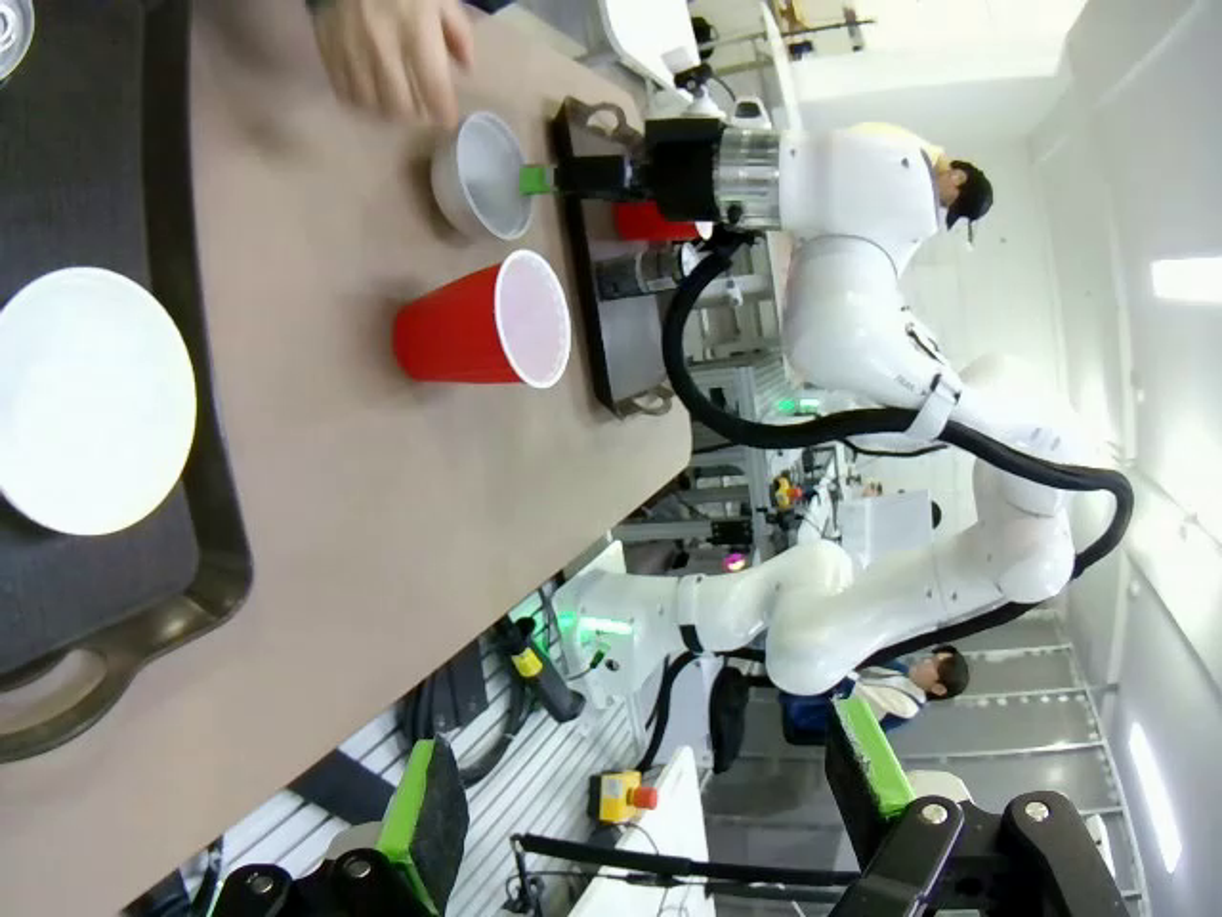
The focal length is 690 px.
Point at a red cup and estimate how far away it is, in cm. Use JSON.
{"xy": [493, 325], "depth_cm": 47.8}
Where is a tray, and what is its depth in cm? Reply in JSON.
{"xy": [90, 606], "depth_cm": 28.7}
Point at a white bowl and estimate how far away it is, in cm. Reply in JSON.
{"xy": [478, 163], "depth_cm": 59.2}
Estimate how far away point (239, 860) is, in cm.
50.5
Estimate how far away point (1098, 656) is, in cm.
345.3
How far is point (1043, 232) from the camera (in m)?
3.731
